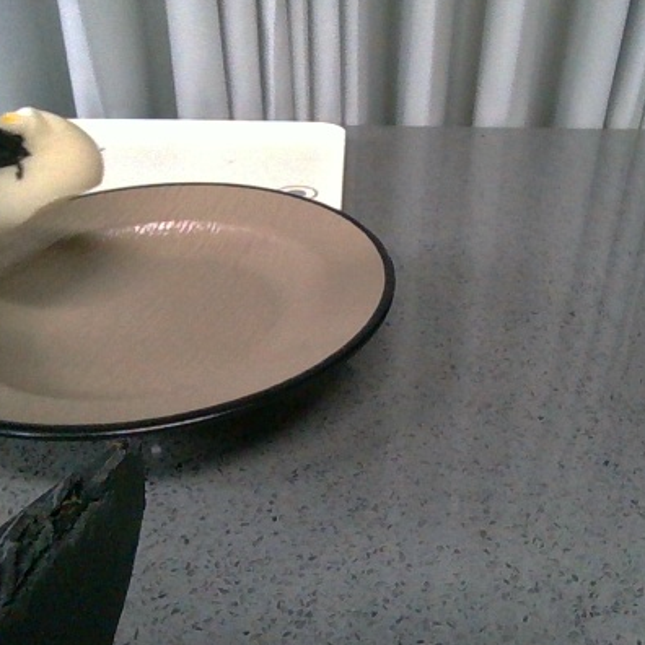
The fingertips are 11.4 centimetres off the table.
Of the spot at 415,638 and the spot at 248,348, the spot at 248,348 is higher.
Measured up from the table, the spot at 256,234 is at 3.7 centimetres.
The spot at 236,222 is 4.0 centimetres above the table.
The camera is 18.4 centimetres above the table.
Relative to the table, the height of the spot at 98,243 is 3.5 centimetres.
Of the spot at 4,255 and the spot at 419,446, the spot at 419,446 is lower.
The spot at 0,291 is 3.5 centimetres above the table.
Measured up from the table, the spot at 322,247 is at 4.2 centimetres.
